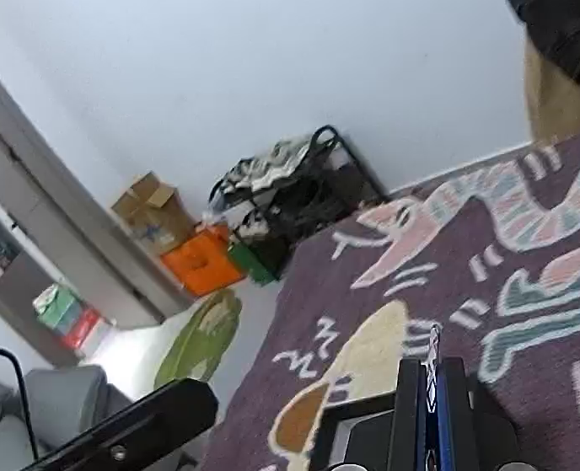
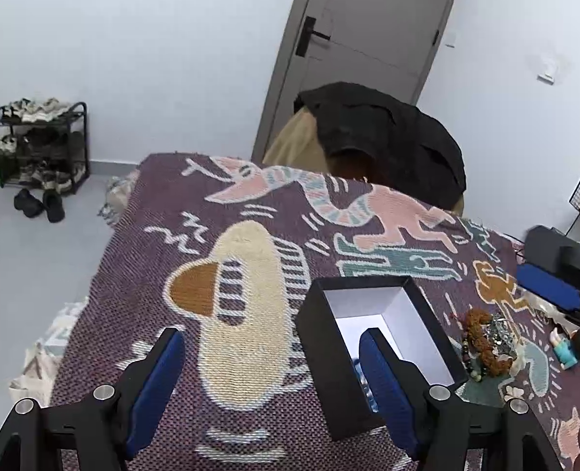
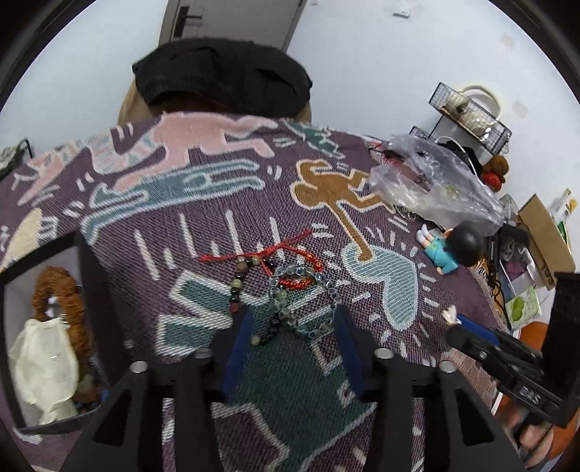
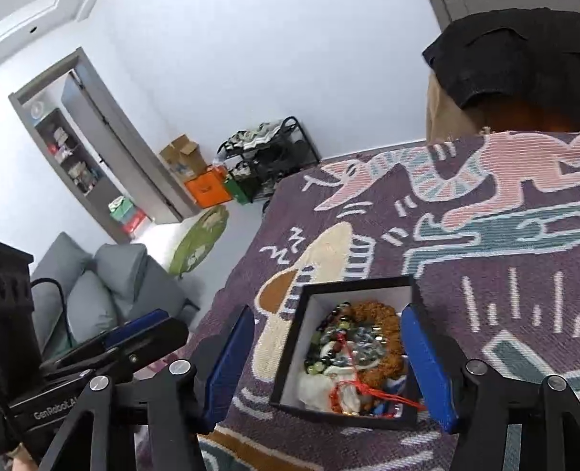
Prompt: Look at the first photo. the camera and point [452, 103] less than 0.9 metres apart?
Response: no

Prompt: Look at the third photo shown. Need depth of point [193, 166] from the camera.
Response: Point [193, 166] sits about 0.25 metres away.

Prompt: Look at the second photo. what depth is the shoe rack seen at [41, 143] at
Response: About 1.17 metres from the camera.

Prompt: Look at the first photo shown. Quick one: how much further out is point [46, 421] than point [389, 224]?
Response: Just about 1.09 metres.

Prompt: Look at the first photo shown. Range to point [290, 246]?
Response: Somewhere near 2.28 metres.

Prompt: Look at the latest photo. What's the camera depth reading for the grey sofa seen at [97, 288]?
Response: Approximately 1.42 metres.

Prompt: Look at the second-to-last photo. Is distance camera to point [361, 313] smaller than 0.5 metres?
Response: yes

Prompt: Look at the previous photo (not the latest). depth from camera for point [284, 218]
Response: Roughly 0.24 metres.

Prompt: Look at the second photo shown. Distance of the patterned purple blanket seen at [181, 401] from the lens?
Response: 0.17 metres.

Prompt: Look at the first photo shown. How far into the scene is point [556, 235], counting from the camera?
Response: Depth: 0.36 metres.

